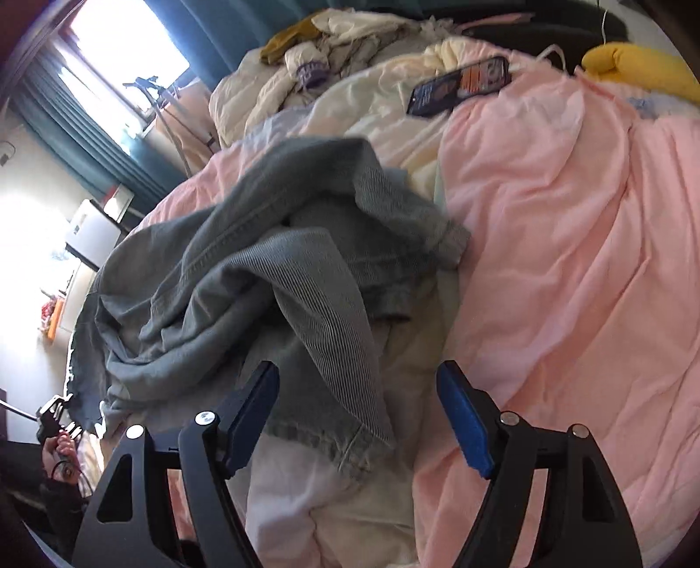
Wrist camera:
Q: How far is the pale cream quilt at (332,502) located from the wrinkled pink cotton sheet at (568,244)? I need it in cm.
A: approx. 21.5 centimeters
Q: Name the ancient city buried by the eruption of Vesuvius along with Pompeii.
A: Herculaneum
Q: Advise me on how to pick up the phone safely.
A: Grip it gently by its edges.
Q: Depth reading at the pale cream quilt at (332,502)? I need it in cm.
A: approx. 13.9 centimeters
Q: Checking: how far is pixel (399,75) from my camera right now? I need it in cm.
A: approx. 29.4 centimeters
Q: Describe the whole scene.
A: An unmade bed fills most of the view, covered in rumpled bedding, a crumpled piece of clothing, a phone and a pile of other fabric. Behind it are a bright window with blue-green curtains and a pale wall. Dark gripper jaws reach in from the bottom, and a hand holding a dark device is visible at the lower left.
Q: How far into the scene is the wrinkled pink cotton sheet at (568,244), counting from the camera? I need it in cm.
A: approx. 11.2 centimeters
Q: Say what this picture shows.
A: A two-jawed gripper is held over a messy bed with a crumpled grey garment lying on rumpled pink and cream bedding.
